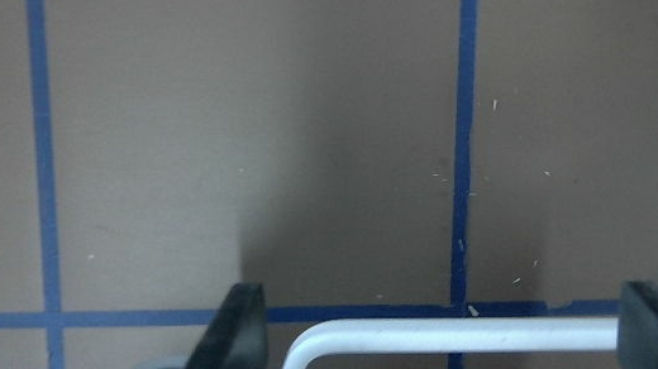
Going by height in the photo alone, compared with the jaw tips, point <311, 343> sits lower.
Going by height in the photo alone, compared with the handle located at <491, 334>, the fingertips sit higher.
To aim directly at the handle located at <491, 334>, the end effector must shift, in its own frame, down.
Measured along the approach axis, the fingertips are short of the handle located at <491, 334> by 4cm.
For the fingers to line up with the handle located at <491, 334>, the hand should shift 2cm to the right.
